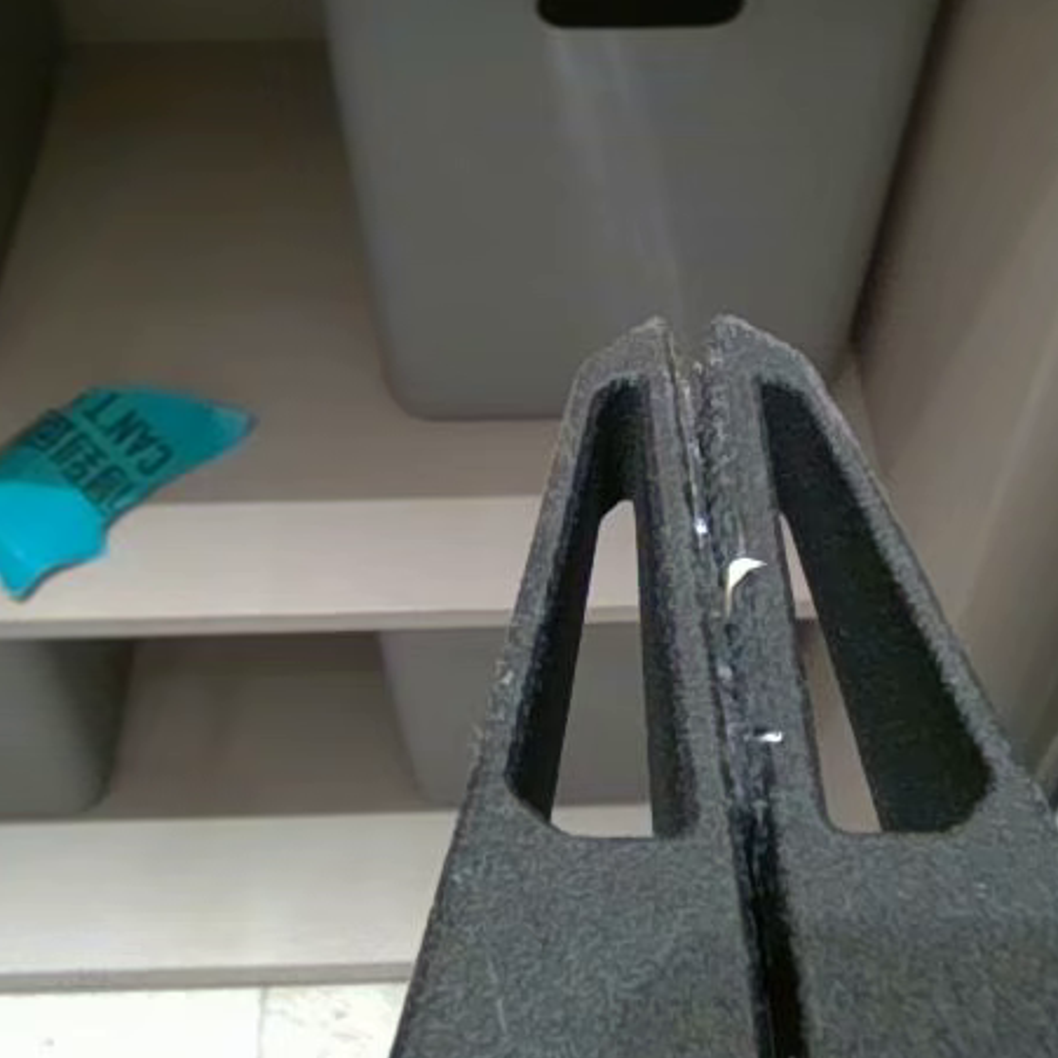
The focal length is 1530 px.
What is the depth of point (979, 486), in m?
0.61
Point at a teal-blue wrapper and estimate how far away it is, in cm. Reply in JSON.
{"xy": [127, 437], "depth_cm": 74.3}
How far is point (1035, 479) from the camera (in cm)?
58.0
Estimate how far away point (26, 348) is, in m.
0.80
